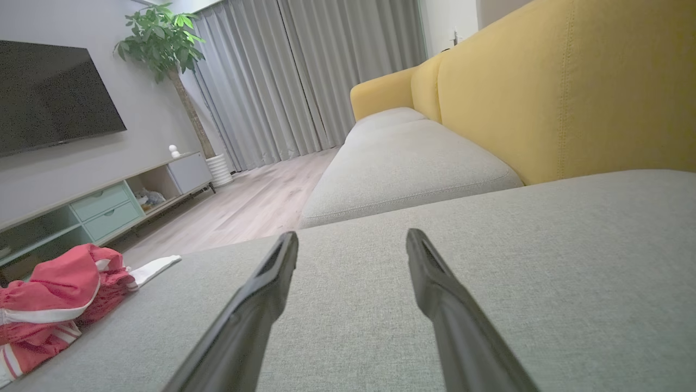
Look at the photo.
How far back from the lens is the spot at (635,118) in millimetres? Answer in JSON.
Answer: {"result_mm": 453}
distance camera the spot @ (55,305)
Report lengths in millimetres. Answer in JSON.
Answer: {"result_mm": 347}
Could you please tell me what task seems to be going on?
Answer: Possibly picking up or tidying clothes
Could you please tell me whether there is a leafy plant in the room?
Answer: Yes, there is.
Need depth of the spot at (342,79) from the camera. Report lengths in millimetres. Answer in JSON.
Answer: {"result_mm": 3461}
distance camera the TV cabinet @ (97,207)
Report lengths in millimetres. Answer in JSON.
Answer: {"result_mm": 1841}
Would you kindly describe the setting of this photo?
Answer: It is a living room, seen from just above a sofa's grey seat.
